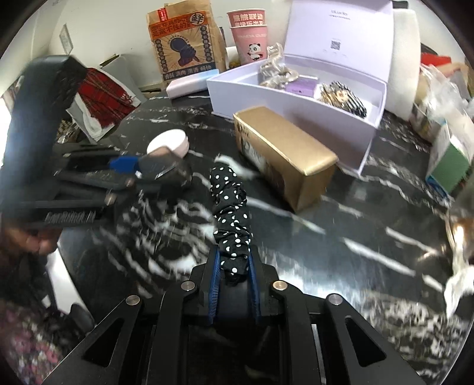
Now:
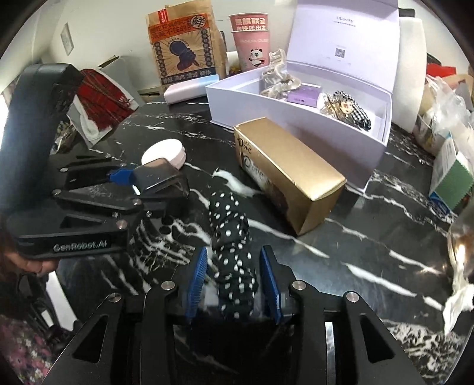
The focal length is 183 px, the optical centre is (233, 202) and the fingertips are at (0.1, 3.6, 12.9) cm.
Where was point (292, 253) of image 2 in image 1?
[290, 229]
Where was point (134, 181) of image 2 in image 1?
[138, 168]
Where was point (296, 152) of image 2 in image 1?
[292, 136]
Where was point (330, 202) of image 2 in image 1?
[325, 181]
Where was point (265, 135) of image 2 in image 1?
[263, 120]
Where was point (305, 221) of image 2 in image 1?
[300, 196]
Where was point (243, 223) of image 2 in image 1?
[240, 189]
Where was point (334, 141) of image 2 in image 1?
[330, 127]
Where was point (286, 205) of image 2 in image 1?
[283, 184]
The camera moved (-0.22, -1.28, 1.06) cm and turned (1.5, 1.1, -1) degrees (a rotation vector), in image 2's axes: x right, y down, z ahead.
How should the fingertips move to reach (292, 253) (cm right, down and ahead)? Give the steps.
In image 1: (290, 229)
Lens distortion: too large to triangulate
Depth ≈ 12.9 cm
Right of the camera ≈ 4.4 cm
Down from the camera ≈ 3.9 cm
Offset = (right, down, depth) - fingertips = (4.4, 3.9, 12.9) - (0.1, 3.6, 12.9) = (4.3, 0.3, 0.0) cm
Between the fingers? maybe
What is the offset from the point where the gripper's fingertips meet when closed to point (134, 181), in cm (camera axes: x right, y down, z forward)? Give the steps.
In image 1: (138, 168)
Lens distortion: too large to triangulate
Depth ≈ 14.6 cm
Right of the camera ≈ -8.8 cm
Down from the camera ≈ -1.9 cm
Offset = (right, down, depth) - fingertips = (-8.8, -1.9, 14.6) - (0.1, 3.6, 12.9) = (-8.9, -5.5, 1.7) cm
Between the fingers? no
